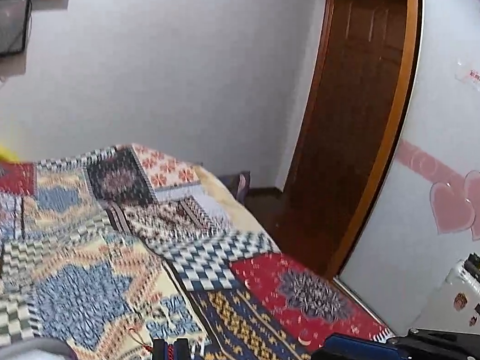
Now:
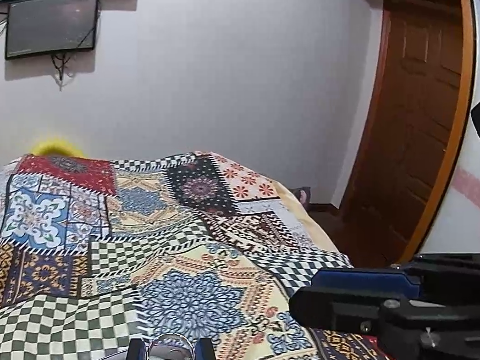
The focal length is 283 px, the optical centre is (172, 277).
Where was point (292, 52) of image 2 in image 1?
[228, 38]
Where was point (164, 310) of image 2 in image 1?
[53, 304]
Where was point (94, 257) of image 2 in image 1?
[5, 258]
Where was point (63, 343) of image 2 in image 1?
out of view
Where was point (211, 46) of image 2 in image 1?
[143, 38]
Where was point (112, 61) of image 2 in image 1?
[42, 61]
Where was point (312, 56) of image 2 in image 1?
[249, 41]
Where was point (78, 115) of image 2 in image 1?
[11, 119]
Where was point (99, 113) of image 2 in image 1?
[31, 115]
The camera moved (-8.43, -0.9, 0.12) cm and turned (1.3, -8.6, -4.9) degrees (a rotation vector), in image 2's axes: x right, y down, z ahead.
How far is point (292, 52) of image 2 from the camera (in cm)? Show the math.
Same point in image 1: (228, 38)
Lens distortion: too large to triangulate
Depth by eye ≈ 113.0 cm
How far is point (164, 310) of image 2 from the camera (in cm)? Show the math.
Same point in image 1: (53, 304)
Lens distortion: too large to triangulate
Depth by eye ≈ 32.5 cm
